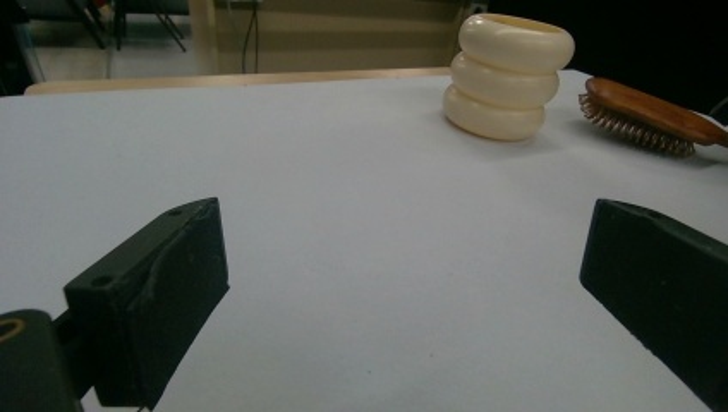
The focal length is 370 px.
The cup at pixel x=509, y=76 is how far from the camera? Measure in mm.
Approximately 325 millimeters.
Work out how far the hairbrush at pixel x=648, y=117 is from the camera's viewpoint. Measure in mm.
Approximately 368 millimeters.
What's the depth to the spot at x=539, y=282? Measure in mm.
Approximately 210 millimeters.
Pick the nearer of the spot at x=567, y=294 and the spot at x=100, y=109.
The spot at x=567, y=294.
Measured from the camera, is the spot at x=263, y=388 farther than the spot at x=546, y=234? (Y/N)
N.
